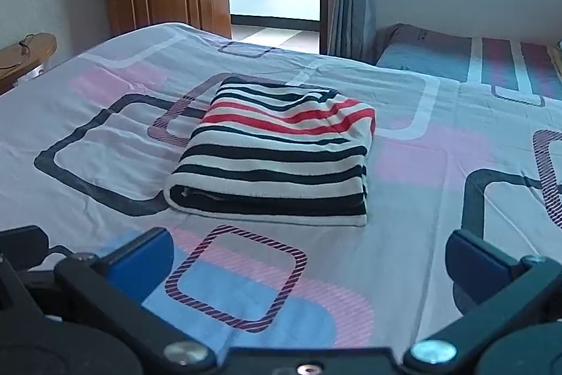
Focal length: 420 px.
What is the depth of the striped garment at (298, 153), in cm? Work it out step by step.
True span ≈ 20.2 cm
Edges: (188, 143), (366, 160)
Span in the image = √((366 - 188)² + (160 - 143)²) = 179 px
Depth = focal length × true span / span in the image = 420 × 20.2 / 179 = 47.4 cm
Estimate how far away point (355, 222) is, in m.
0.428
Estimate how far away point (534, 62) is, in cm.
170.5
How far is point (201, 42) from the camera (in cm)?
89.7
